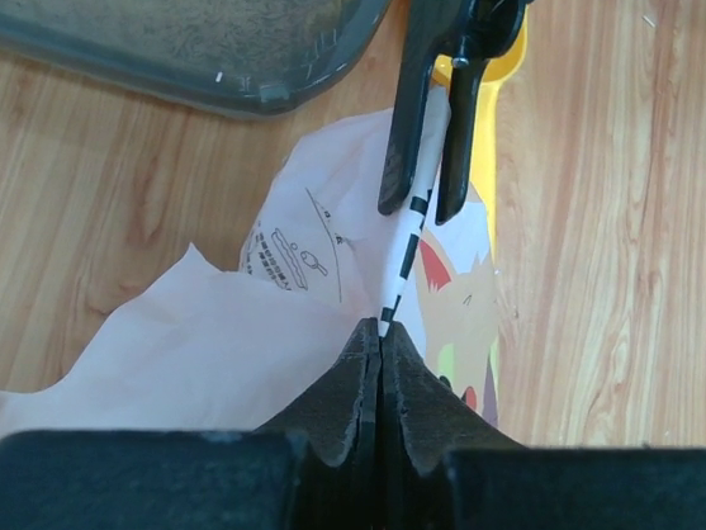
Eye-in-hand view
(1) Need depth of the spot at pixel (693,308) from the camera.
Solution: 334 mm
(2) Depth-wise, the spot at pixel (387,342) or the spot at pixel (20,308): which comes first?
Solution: the spot at pixel (387,342)
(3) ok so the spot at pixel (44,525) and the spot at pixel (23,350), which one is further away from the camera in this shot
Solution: the spot at pixel (23,350)
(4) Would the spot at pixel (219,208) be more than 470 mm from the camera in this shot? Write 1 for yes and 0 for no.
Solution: 0
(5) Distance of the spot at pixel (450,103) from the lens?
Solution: 136 mm
